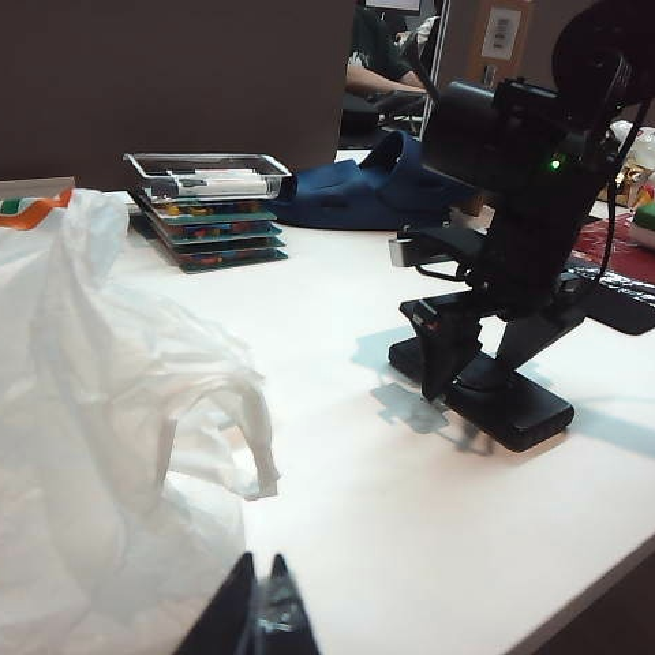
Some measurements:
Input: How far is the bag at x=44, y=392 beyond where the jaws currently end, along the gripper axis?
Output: About 14.0 cm
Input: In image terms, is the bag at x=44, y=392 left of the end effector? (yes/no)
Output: Yes
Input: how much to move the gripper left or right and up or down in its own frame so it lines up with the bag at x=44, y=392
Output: Left 10.3 cm / down 6.3 cm
